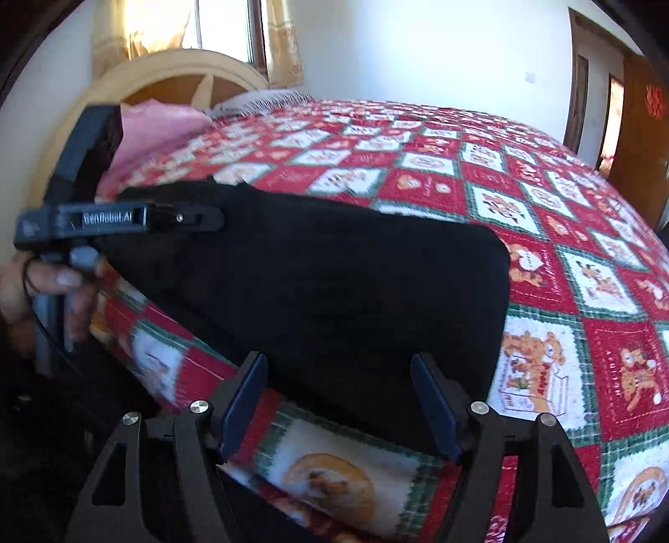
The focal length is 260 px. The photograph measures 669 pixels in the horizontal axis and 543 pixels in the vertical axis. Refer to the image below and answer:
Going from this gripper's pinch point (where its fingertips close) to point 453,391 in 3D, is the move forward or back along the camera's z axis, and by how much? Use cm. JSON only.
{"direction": "back", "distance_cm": 5.0}

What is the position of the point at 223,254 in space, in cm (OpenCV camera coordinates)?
(-8.9, -2.6, 18.7)

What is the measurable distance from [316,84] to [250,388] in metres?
2.717

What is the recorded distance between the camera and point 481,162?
13.80 inches

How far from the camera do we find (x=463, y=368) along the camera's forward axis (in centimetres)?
11.5

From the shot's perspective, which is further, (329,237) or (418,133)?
(418,133)

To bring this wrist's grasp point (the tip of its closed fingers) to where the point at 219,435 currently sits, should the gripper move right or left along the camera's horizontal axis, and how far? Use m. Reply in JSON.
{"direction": "left", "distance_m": 0.036}

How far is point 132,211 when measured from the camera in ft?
0.370

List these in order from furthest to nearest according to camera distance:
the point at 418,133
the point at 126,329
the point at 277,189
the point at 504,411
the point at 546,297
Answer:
the point at 418,133 → the point at 277,189 → the point at 126,329 → the point at 546,297 → the point at 504,411

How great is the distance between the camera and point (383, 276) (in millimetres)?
151

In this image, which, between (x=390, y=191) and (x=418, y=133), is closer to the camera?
(x=390, y=191)

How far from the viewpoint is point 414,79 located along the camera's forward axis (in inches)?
63.31

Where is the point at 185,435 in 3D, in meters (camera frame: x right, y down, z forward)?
(-0.043, 0.042, 0.056)

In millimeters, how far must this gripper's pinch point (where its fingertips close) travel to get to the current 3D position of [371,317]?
29

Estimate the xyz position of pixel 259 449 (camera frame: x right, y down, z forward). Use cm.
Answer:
(-4.3, 9.1, 12.0)

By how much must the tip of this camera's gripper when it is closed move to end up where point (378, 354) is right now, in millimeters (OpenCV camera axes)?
(20, -2, 0)

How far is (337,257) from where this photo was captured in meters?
0.165

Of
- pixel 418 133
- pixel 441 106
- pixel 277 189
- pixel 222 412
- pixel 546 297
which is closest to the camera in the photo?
pixel 222 412

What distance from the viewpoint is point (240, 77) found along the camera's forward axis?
46.00 inches

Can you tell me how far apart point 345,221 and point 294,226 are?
3.9cm

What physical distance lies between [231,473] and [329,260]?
0.535 ft

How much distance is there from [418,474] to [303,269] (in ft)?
0.450

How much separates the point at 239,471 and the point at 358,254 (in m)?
0.167

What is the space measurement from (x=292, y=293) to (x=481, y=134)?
0.655 metres

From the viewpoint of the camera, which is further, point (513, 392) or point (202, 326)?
point (202, 326)

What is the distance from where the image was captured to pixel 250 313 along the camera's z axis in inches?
6.16

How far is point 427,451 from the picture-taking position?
10.1 cm
